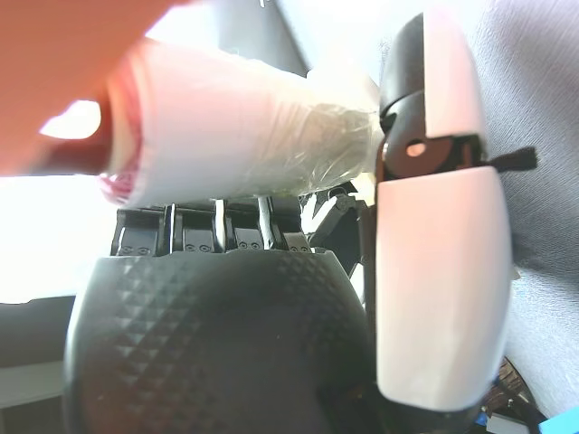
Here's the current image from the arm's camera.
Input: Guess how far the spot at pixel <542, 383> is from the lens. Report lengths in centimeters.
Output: 24.4 centimeters
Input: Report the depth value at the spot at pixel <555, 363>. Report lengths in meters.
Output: 0.188 meters
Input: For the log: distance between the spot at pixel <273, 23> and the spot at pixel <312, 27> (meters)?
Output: 0.144 meters
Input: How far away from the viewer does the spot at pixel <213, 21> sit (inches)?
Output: 14.7 inches
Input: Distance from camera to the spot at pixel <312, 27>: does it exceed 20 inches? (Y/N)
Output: N
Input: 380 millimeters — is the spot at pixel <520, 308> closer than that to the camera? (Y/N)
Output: Y
